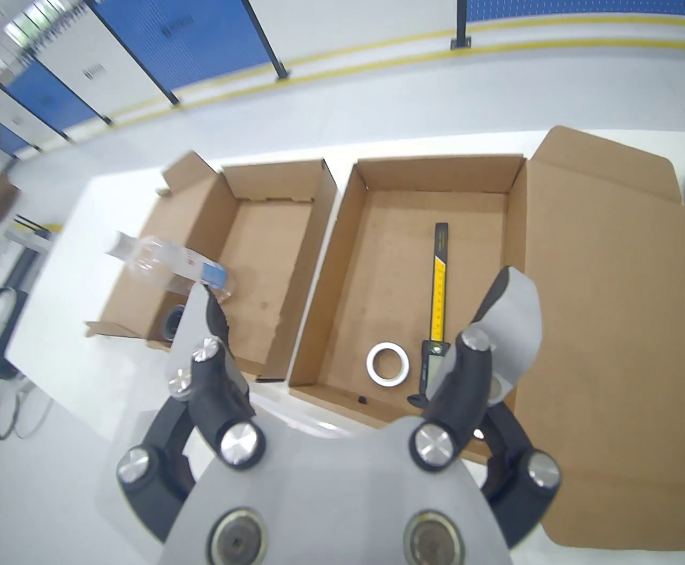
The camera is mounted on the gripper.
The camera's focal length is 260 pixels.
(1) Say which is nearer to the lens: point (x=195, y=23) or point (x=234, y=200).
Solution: point (x=234, y=200)
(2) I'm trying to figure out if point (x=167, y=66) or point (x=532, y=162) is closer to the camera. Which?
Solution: point (x=532, y=162)
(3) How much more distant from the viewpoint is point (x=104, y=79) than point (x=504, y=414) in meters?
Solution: 2.63 metres
